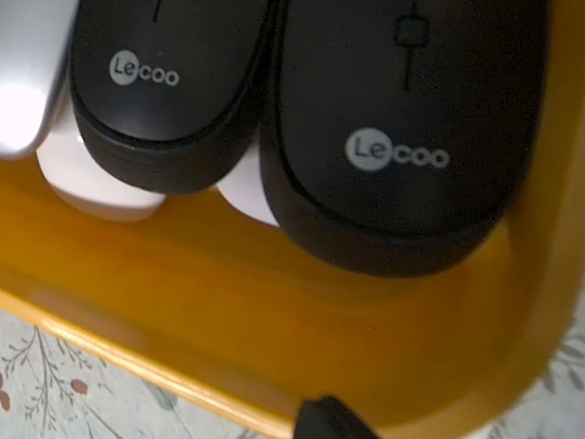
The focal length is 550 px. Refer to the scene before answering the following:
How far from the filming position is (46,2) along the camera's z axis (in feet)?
0.50

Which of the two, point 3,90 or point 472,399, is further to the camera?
point 3,90

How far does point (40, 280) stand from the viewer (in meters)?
0.17

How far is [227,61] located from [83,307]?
81mm

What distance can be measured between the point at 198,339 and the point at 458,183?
7.6 centimetres

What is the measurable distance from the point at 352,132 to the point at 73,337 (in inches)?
3.55

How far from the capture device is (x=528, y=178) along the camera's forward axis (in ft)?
0.49

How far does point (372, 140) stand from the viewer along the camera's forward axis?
0.14 metres

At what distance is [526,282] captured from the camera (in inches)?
5.47

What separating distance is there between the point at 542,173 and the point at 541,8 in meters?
0.04

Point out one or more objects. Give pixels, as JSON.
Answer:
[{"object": "white mice", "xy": [100, 181]}]

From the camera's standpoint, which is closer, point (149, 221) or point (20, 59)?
point (20, 59)

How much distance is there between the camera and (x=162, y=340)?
6.32 inches

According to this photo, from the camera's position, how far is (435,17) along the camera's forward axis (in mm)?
143

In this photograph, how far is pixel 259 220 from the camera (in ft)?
0.64

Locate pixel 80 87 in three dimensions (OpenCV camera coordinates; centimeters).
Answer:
(-6.0, -3.5, 15.2)

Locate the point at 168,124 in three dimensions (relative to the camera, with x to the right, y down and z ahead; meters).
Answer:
(-0.032, -0.024, 0.150)

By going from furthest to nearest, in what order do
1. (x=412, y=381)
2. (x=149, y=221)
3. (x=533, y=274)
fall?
(x=149, y=221) > (x=412, y=381) > (x=533, y=274)
